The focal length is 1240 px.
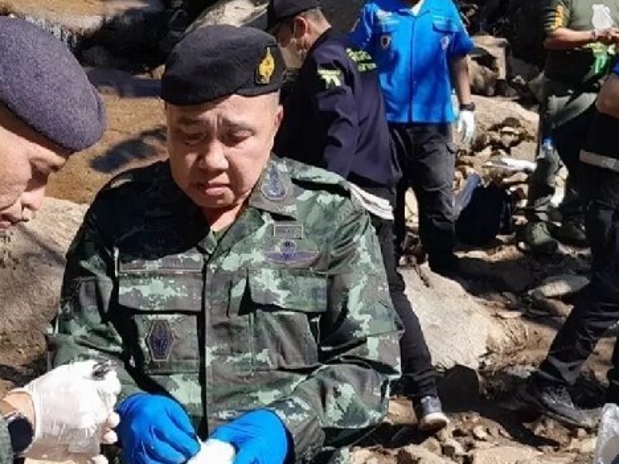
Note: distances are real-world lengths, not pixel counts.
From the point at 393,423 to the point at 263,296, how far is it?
281 centimetres

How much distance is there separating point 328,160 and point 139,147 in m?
4.63

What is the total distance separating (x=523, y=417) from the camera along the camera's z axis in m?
5.20

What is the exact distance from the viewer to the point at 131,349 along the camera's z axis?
237 cm

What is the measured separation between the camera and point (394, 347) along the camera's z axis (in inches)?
95.6

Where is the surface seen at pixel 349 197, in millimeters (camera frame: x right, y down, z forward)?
(80, -69, 2524)

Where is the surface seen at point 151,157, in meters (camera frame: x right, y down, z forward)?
(-1.15, -0.54, 8.98)

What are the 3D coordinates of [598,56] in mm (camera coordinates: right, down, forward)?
(1506, -921, 6692)

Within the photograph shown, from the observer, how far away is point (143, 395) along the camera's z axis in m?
2.22

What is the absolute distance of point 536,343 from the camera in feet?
20.7

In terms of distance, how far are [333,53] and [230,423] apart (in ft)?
9.20

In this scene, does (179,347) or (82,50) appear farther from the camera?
(82,50)

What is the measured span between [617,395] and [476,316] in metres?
1.10

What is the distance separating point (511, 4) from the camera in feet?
40.6

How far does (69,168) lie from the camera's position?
8.45 meters

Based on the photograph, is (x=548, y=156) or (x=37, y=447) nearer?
(x=37, y=447)

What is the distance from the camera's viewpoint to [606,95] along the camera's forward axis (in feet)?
15.7

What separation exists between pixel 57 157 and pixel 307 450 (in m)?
0.74

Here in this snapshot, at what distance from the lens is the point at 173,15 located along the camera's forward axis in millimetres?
12861

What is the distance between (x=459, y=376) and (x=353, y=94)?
145 cm

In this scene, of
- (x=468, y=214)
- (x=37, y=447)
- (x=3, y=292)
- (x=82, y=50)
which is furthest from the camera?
(x=82, y=50)

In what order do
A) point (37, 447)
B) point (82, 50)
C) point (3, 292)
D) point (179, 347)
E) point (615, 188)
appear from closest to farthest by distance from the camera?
point (37, 447) < point (179, 347) < point (615, 188) < point (3, 292) < point (82, 50)

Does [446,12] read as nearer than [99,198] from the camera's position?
No
